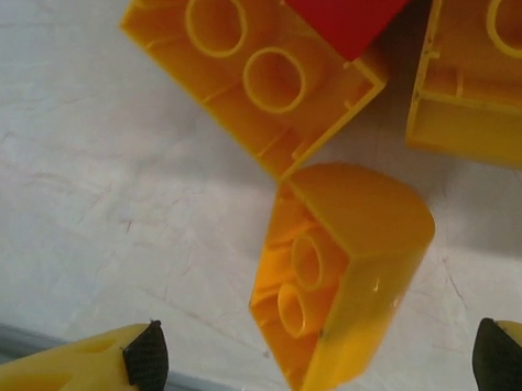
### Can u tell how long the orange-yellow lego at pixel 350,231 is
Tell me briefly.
Around 5.3 cm, longest side.

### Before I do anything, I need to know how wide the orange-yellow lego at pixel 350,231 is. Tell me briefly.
Looks like 3.6 cm.

